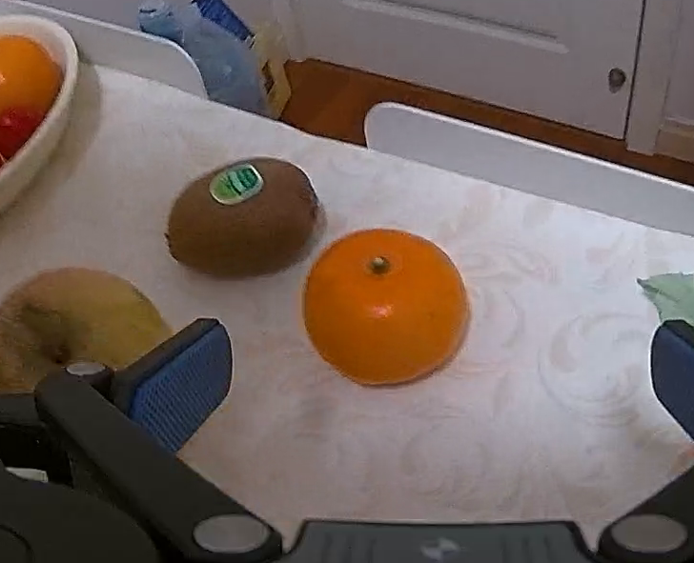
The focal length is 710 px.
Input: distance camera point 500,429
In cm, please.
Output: approx. 24.1 cm
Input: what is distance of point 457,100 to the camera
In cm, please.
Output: approx. 144.3 cm
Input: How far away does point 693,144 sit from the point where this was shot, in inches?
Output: approx. 47.6 in
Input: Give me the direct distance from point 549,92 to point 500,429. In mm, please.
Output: approx. 1199 mm
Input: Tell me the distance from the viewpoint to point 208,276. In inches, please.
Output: approx. 11.9 in
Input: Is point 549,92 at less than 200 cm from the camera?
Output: yes
